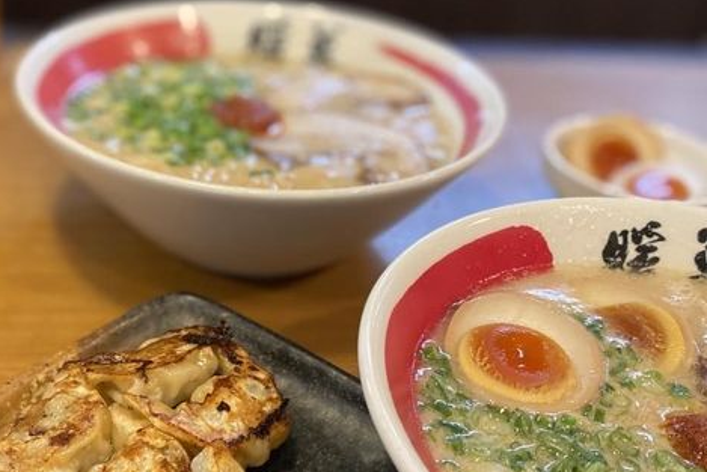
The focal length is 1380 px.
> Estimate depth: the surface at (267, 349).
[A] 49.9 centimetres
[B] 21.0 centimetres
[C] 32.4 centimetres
[A] 49.9 centimetres
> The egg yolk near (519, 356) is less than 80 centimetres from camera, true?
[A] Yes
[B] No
[A] Yes
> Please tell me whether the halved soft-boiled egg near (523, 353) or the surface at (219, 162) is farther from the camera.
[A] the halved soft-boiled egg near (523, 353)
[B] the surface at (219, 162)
[B] the surface at (219, 162)
